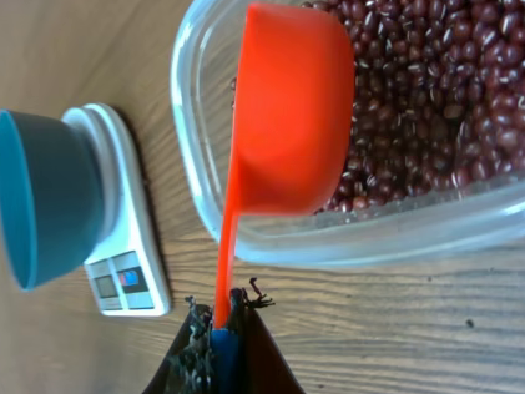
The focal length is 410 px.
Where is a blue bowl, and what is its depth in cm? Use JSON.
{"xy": [45, 167], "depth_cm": 31.4}
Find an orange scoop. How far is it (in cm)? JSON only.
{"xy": [294, 85], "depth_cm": 9.5}
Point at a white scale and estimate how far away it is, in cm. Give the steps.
Position in the image: (122, 266)
Opposite edges: (87, 105), (134, 315)
Size in pixels = sqrt((134 - 87)^2 + (315 - 105)^2) = 215 px
Physical size ≈ 21.1 cm
Depth = focal length * physical size / size in pixels = 410 * 21.1 / 215 = 40.2 cm
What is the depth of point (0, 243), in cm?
104.4
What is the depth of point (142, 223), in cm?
36.2
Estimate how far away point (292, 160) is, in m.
0.10
